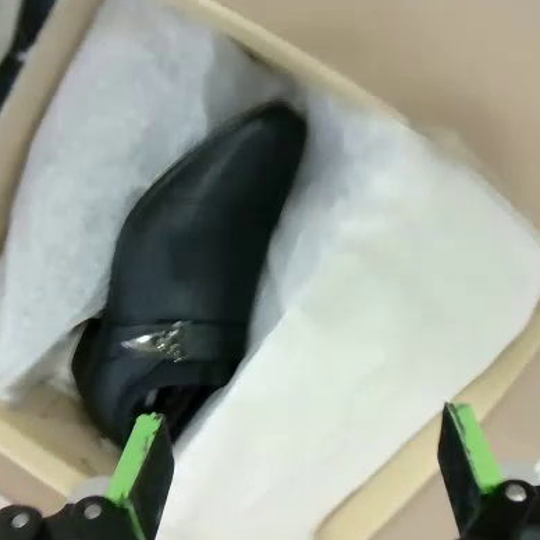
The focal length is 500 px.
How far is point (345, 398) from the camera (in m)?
0.339
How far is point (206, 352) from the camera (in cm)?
30.9
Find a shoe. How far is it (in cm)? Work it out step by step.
Position in the image: (164, 343)
Opposite edges: (118, 242), (254, 294)
Apparent size = √((254 − 118)² + (294 − 242)²) = 146 px
Physical size ≈ 9.3 cm
Depth = focal length × physical size ÷ apparent size = 500 × 9.3 ÷ 146 = 31.8 cm
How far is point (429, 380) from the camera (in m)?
0.374
